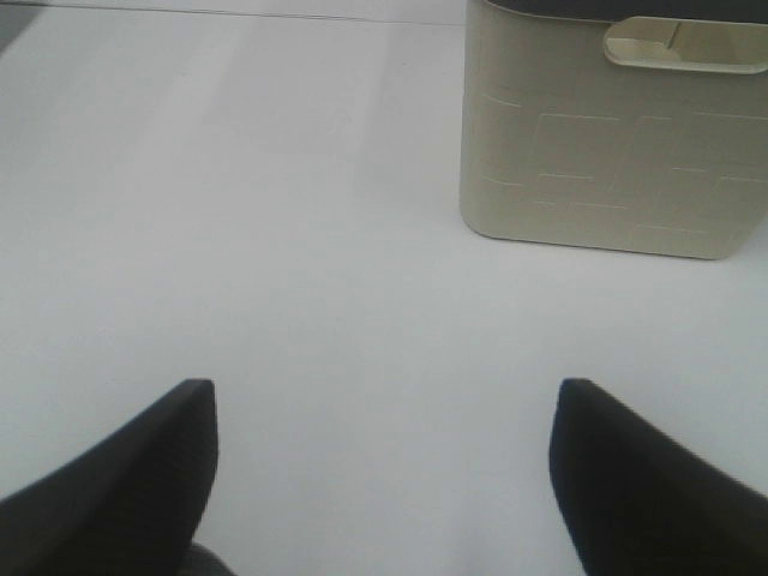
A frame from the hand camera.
Tool tip moves 20 in along its heading. Still short of the beige bin @ (606,157) afterwards? (yes/no)

No

How far do I shift left or right to line up with the beige bin @ (606,157), in inches? Answer in a sentence.

The lateral shift required before the jaws line up with the beige bin @ (606,157) is 6.0 in to the right.

